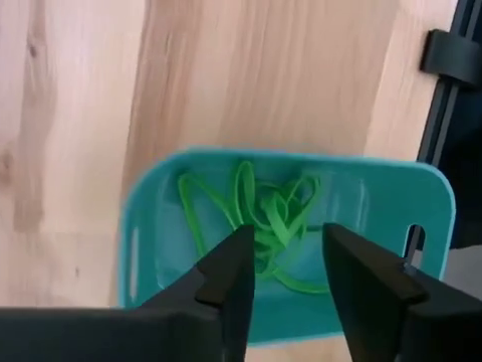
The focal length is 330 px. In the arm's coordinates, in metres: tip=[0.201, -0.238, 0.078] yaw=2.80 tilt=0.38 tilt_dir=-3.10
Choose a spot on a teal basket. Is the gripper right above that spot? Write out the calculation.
Teal basket: at (385, 190)
Where the gripper would land: (229, 194)
Error right in the image ≈ 0.092 m
Error up in the image ≈ -0.002 m
Image right, in the arm's axes = (cos(yaw), sin(yaw)) = (cos(2.80), sin(2.80)) = (-0.942, 0.335)
Image up, in the arm's axes = (-sin(yaw), cos(yaw)) = (-0.335, -0.942)
Move = error right × image right + error up × image up = 0.092 × (-0.942, 0.335) + (-0.002) × (-0.335, -0.942) = (-0.086, 0.033) m
Goal = tip + move = (0.201, -0.238) + (-0.086, 0.033) = (0.115, -0.205) m
Distance to move = √((-0.086)² + 0.033²) = 0.092 m
Lined up (within 0.02 m)? 0.092 ≥ 0.02, so no
